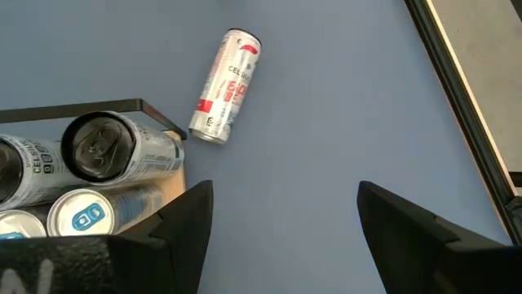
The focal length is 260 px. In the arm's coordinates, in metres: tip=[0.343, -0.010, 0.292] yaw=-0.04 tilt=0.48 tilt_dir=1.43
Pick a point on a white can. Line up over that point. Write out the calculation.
White can: at (96, 211)
Where the gripper would land: (261, 182)
Offset right in the image ≈ -0.140 m
Offset up in the image ≈ -0.022 m
Image right, in the arm's axes = (cos(yaw), sin(yaw)) = (cos(-0.04), sin(-0.04)) = (0.999, -0.040)
Image up, in the arm's axes = (-sin(yaw), cos(yaw)) = (0.040, 0.999)
Move = offset right × image right + offset up × image up = -0.140 × (0.999, -0.040) + (-0.022) × (0.040, 0.999) = (-0.141, -0.016) m
Goal = tip + move = (0.343, -0.010) + (-0.141, -0.016) = (0.202, -0.026) m
Length of the move = √((-0.141)² + (-0.016)²) = 0.142 m
Lined up to begin with (within 0.02 m)? 0.142 ≥ 0.02, so no
